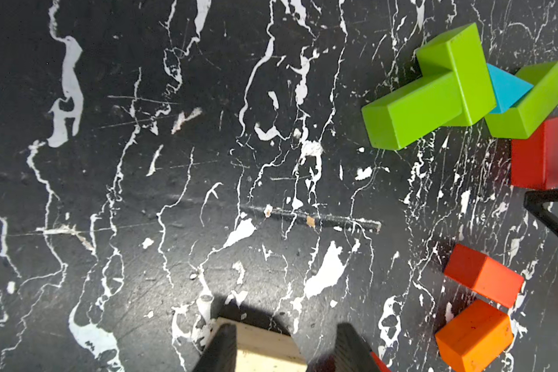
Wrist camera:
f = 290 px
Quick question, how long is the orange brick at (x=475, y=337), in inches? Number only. 2.6
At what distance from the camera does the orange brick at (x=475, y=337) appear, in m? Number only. 0.252
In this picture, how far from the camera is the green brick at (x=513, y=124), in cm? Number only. 23.6
